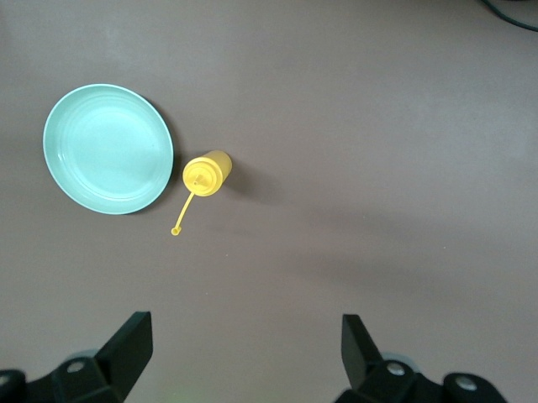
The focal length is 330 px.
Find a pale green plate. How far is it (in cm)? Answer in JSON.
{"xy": [108, 148], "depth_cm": 51.3}
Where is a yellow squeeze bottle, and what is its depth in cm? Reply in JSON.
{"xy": [206, 173], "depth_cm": 38.5}
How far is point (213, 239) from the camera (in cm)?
55.6
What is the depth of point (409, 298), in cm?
58.4
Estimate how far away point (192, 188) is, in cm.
39.1
